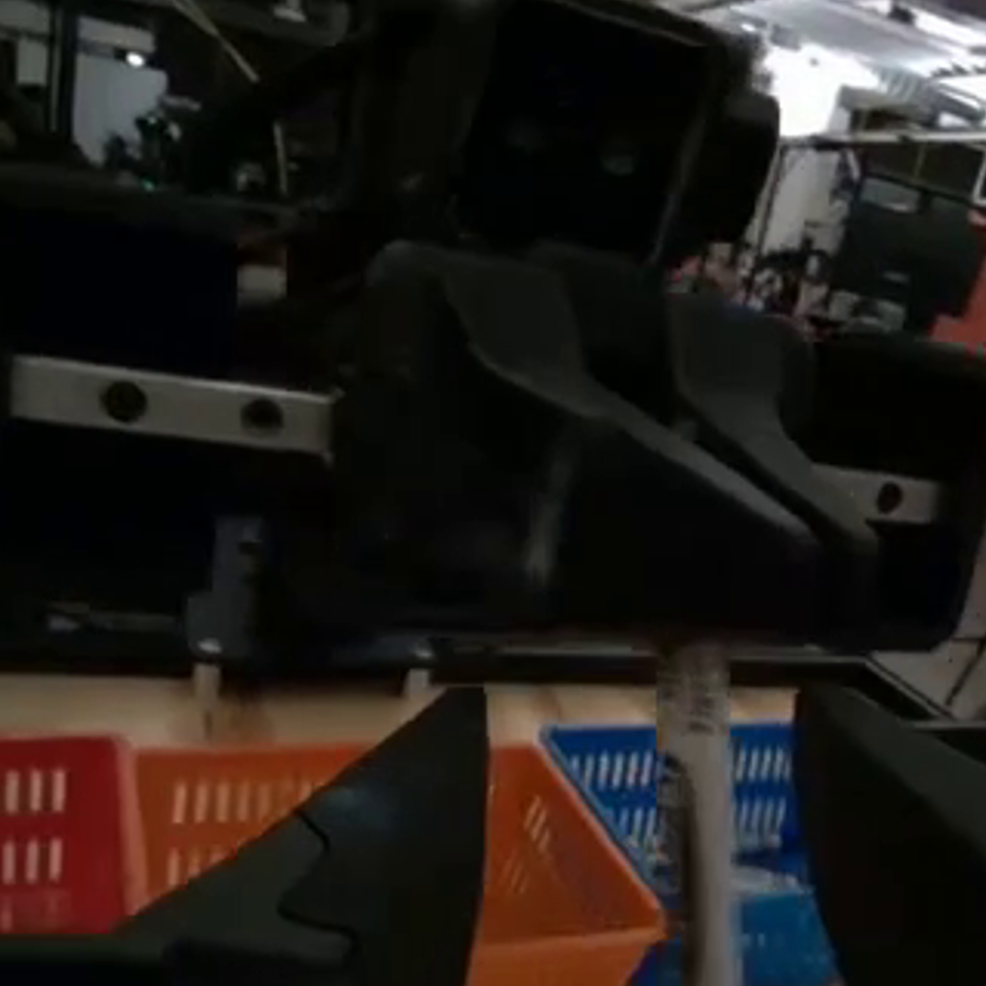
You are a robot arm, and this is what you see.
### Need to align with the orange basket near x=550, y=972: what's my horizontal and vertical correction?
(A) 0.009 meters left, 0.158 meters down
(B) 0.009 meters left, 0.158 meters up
A

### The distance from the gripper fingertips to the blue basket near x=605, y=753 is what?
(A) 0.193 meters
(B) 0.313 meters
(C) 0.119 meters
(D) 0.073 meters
B

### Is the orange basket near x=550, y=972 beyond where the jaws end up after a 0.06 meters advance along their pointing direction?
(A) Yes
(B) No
A

